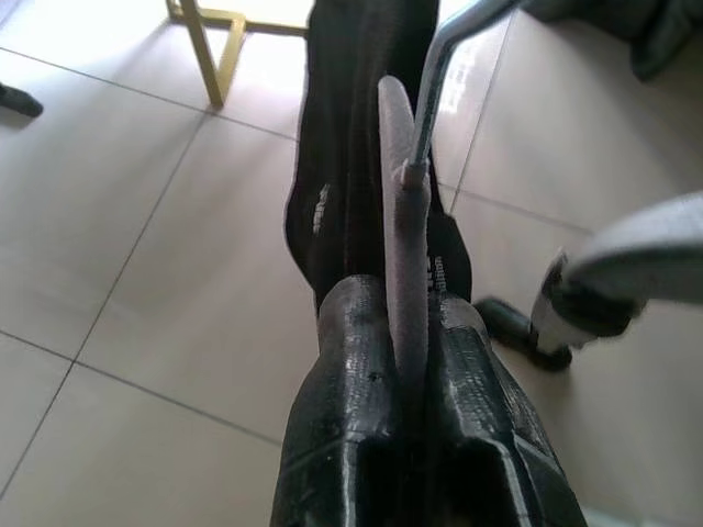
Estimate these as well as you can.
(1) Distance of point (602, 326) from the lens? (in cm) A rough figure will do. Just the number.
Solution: 47
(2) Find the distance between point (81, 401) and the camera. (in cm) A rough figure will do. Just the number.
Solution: 75
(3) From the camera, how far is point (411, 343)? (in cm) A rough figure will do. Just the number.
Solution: 7
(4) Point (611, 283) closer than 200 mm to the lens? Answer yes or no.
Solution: No.
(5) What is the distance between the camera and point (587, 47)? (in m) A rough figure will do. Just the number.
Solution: 0.95
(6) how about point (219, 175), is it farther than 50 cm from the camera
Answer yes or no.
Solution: Yes.
